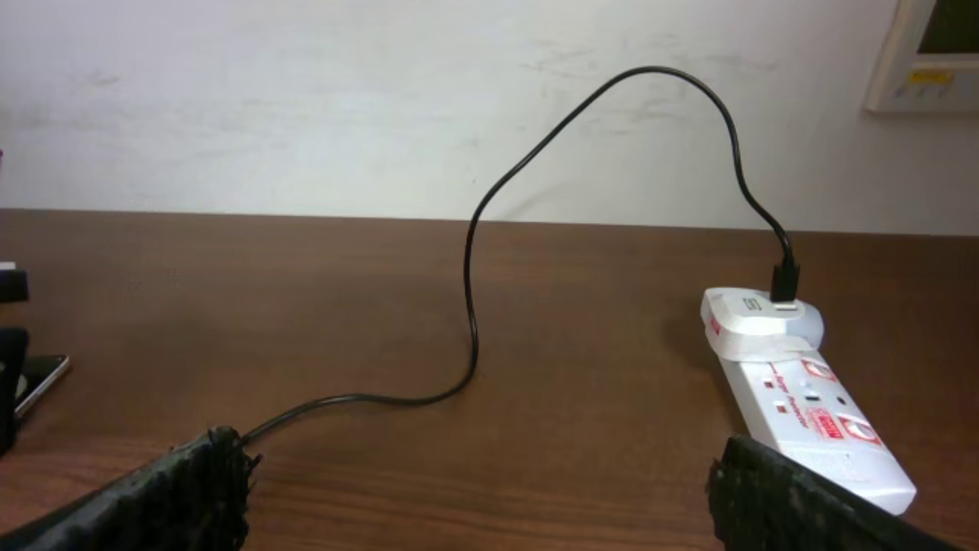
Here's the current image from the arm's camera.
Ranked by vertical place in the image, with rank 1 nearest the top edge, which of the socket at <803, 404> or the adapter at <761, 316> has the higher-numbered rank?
the socket

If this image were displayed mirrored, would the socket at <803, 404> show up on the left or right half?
left

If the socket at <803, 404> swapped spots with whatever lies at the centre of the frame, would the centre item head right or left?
right

